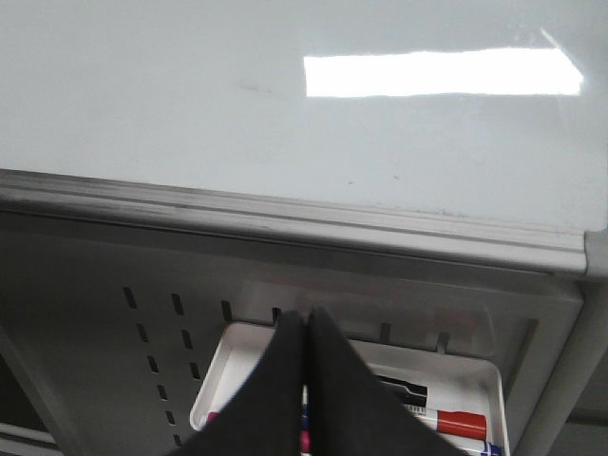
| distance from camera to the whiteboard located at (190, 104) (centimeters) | 25.9 |
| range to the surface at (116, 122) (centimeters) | 26.4 |
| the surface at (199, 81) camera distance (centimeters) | 26.0 |
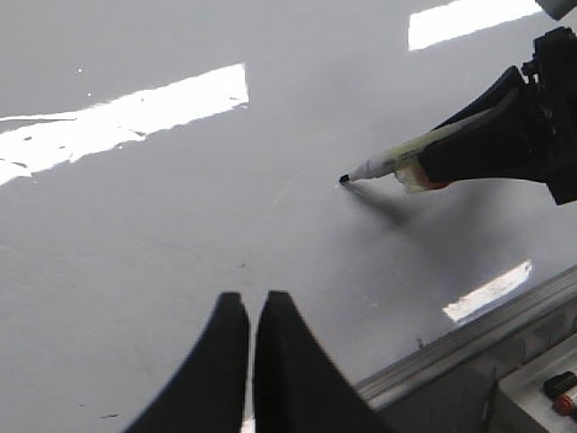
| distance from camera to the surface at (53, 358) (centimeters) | 31.9 |
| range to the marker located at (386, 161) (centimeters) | 40.7 |
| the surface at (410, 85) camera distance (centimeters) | 47.1 |
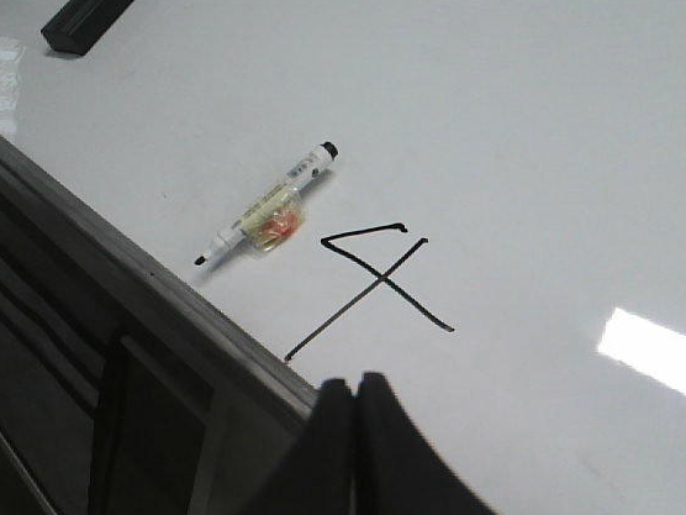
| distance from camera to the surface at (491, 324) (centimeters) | 36.1 |
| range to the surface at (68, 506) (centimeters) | 72.9 |
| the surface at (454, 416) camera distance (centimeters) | 33.8 |
